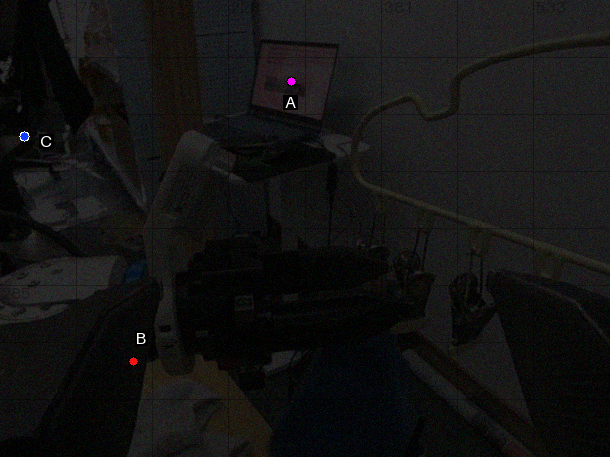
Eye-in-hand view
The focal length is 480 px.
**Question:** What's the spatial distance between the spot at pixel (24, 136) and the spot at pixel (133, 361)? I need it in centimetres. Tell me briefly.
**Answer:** 152 cm or so.

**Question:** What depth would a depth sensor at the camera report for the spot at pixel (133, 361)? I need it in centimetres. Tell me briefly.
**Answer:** About 9 cm.

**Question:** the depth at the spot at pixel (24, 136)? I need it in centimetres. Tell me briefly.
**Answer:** Estimated at 135 cm.

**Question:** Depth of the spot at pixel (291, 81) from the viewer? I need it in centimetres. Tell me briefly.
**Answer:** Roughly 138 cm.

